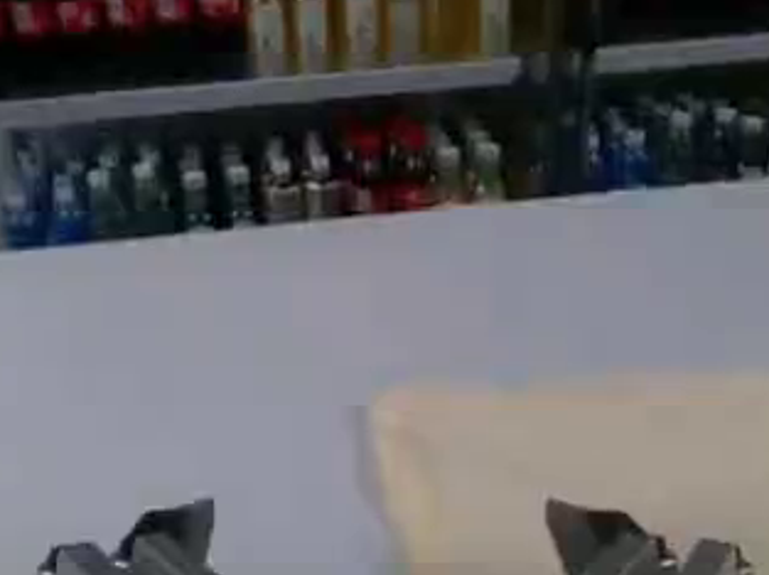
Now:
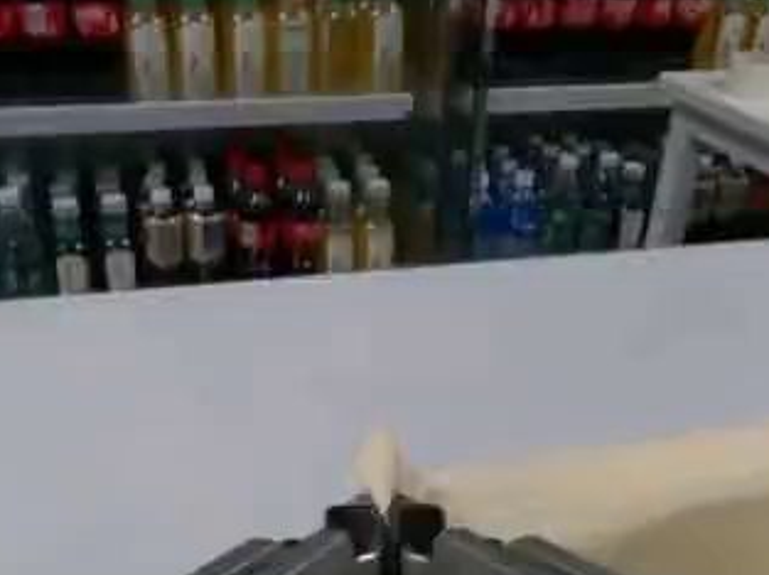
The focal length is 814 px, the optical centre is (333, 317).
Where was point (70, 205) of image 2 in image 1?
[197, 177]
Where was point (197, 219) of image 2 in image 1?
[314, 188]
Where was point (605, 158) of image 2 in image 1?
[721, 114]
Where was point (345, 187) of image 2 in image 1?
[454, 153]
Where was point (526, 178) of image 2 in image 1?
[638, 137]
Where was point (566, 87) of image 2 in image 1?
[677, 42]
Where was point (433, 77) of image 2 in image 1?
[541, 41]
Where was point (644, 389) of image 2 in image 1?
[734, 295]
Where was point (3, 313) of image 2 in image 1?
[159, 246]
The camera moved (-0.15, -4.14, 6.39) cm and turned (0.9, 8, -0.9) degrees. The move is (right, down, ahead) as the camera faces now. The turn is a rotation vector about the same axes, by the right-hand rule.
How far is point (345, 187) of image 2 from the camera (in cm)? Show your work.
Same point in image 1: (454, 153)
Lens distortion: small
With the camera's turn undone = (454, 153) rotated by (-0.9, -8, 0.9) degrees = (342, 169)
Parallax in y = 169 - 187 = -18 px
Pixels from centre = 169 - 317 = -148 px
Depth = (focal length * move down - pixels from centre * move ahead) / parallax = (814 * (-4.14) - (-148) * 6.39) / (-18) = (-3369.96 - (-945.72)) / (-18) = -2424.24 / (-18) = 134.7 cm
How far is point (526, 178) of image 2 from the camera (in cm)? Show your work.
Same point in image 1: (638, 137)
Lens distortion: small
With the camera's turn undone = (638, 137) rotated by (-0.9, -8, 0.9) degrees = (516, 161)
Parallax in y = 161 - 178 = -17 px
Pixels from centre = 161 - 317 = -156 px
Depth = (focal length * move down - pixels from centre * move ahead) / parallax = (814 * (-4.14) - (-156) * 6.39) / (-17) = (-3369.96 - (-996.84)) / (-17) = -2373.12 / (-17) = 139.6 cm
